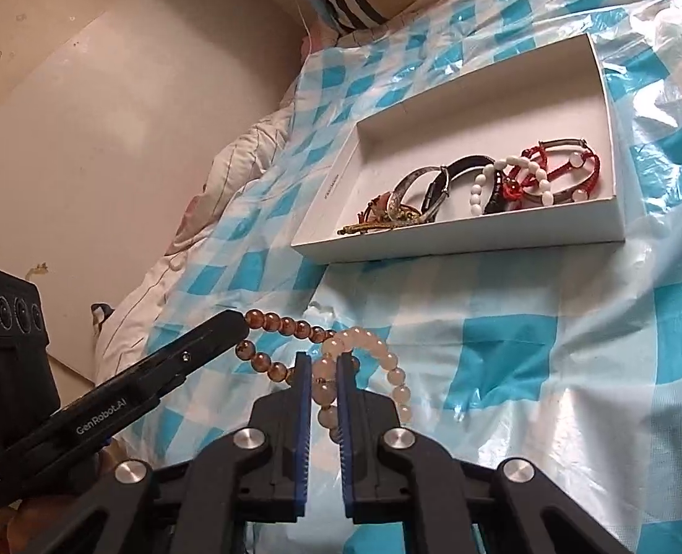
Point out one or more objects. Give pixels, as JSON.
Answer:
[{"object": "pale bead bracelet", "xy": [384, 353]}]

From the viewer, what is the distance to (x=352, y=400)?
0.319 ft

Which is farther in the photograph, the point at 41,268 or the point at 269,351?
the point at 41,268

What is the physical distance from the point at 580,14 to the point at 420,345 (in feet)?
1.32

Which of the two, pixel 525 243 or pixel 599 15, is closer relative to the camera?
pixel 525 243

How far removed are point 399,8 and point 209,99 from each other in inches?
22.61

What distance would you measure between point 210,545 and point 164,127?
1.01 m

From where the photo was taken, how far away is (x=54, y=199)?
0.67 meters

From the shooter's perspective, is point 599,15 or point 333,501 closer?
point 333,501

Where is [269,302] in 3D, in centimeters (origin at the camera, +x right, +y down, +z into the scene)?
(-7.6, 2.7, 40.1)

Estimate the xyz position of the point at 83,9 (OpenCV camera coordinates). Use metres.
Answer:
(-0.719, -0.760, 0.686)

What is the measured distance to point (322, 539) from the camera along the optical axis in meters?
0.14

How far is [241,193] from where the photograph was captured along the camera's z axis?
2.437 feet

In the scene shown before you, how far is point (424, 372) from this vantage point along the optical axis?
0.21 meters

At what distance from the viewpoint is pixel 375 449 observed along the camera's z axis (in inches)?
3.12

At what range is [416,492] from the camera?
0.06 m

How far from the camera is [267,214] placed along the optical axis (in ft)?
1.72

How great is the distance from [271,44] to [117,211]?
757 millimetres
